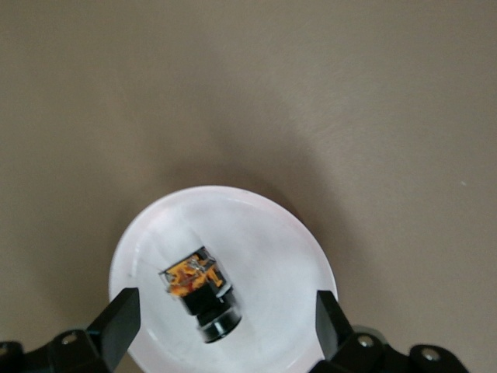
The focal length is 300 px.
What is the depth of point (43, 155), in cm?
27.0
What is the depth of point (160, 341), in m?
0.260
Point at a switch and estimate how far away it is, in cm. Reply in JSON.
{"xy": [201, 292], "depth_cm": 22.4}
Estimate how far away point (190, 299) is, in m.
0.225
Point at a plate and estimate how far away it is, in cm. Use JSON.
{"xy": [264, 233], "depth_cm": 23.5}
